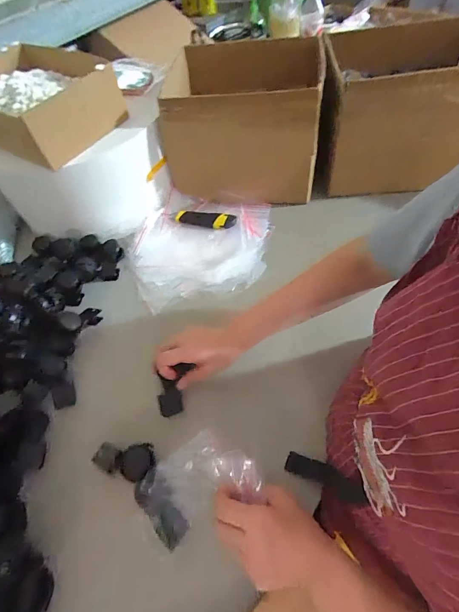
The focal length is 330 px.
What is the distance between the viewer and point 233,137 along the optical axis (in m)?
0.649

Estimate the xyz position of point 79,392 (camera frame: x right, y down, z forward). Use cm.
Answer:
(-24.8, 14.0, 54.8)

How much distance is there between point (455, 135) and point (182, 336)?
2.106 feet

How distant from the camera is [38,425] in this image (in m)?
0.518

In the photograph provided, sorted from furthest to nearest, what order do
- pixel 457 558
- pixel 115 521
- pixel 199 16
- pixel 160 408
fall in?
pixel 199 16 > pixel 160 408 > pixel 115 521 > pixel 457 558

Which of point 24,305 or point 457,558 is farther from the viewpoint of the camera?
point 24,305

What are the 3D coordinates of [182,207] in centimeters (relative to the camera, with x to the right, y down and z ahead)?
(-11.3, -23.7, 77.8)

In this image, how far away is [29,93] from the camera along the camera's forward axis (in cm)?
57.9

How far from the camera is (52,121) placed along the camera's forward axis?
55.0 centimetres

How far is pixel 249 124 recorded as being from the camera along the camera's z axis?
24.56 inches

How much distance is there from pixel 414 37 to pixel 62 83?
2.475 feet

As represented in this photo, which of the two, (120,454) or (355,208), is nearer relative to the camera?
(120,454)

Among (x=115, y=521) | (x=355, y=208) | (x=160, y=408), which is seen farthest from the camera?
(x=355, y=208)

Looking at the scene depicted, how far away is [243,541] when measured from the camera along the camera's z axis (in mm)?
375

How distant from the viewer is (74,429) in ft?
1.704

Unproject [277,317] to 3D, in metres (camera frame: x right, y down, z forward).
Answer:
(0.072, 0.016, 0.504)

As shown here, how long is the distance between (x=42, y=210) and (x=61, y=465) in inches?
20.04

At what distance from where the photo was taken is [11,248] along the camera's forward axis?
74.9cm

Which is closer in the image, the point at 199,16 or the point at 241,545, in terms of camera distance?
the point at 241,545

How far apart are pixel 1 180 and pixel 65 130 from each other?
19.4 centimetres

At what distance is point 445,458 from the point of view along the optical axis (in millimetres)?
214

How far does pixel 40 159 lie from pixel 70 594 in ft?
2.093

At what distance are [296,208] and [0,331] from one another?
0.629 metres
